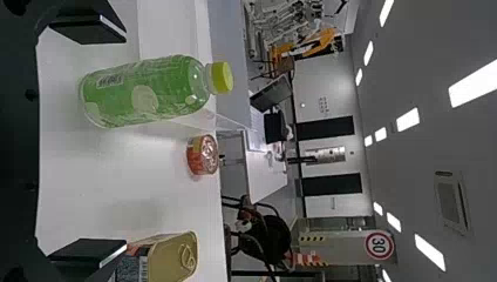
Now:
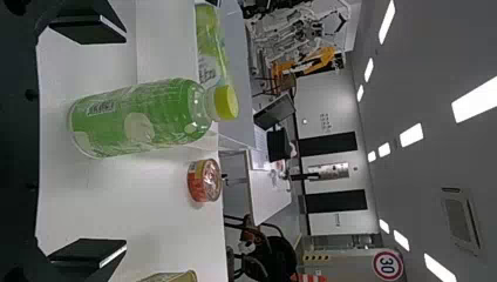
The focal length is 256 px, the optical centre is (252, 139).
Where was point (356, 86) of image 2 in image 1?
[355, 69]
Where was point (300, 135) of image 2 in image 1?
[298, 119]
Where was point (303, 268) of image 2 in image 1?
[298, 248]
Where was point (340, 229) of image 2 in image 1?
[335, 212]
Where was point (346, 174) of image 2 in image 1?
[342, 158]
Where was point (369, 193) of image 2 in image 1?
[365, 177]
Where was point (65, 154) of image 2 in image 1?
[78, 123]
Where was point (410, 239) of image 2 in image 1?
[402, 220]
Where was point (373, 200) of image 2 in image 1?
[368, 183]
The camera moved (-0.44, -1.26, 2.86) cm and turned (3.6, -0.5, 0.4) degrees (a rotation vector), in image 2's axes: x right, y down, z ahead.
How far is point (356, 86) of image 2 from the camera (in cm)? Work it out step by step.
In image 1: (355, 69)
Lens distortion: small
Corrected for the turn = (355, 69) rotated by (-3.6, 0.5, -0.4) degrees = (356, 85)
Shift in y = 85 - 86 = -1 px, too small to triangulate
Depth by eye: about 786.6 cm
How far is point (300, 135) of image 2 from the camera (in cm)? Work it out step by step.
In image 1: (298, 119)
Lens distortion: small
Corrected for the turn = (298, 119) rotated by (-3.6, 0.5, -0.4) degrees = (300, 135)
Shift in x = 300 - 300 = 0 px, too small to triangulate
Depth by eye: about 827.3 cm
